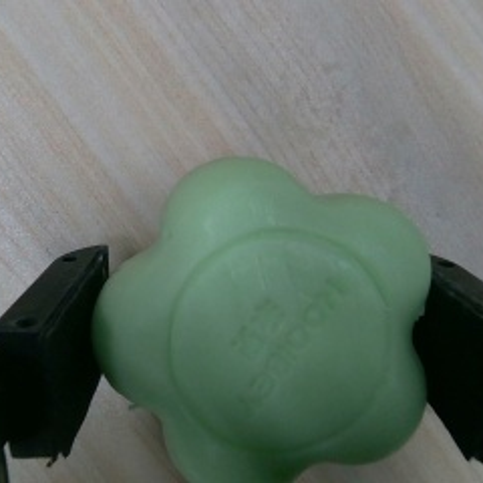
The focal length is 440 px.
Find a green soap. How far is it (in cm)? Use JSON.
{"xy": [256, 316], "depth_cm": 6.4}
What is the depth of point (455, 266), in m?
0.086
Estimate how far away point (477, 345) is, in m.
0.069
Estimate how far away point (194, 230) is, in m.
0.066
